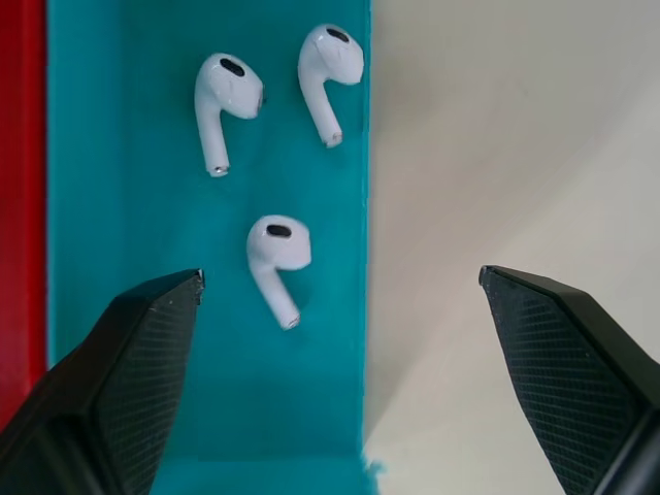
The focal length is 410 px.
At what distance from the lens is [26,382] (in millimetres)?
89

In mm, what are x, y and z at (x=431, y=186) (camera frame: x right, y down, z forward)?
(38, -21, 142)

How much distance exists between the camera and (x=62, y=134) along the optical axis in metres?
0.094

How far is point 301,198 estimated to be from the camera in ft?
0.443

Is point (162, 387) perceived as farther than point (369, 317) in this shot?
No

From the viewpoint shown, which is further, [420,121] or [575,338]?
[420,121]

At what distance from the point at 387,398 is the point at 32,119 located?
13.0cm

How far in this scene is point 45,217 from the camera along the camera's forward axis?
0.293 feet

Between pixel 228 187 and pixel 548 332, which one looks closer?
pixel 548 332

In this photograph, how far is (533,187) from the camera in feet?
0.482

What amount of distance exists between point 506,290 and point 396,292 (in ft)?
0.180

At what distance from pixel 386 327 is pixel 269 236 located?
5.5 centimetres

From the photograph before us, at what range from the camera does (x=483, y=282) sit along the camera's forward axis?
10.5cm

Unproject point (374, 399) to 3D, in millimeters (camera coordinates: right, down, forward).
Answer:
(18, 54, 142)

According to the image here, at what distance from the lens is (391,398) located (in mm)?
142

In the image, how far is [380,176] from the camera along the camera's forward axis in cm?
14.2

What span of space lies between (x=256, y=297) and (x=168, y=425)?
5.5 centimetres

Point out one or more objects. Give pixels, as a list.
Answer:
- blue tray [88,258]
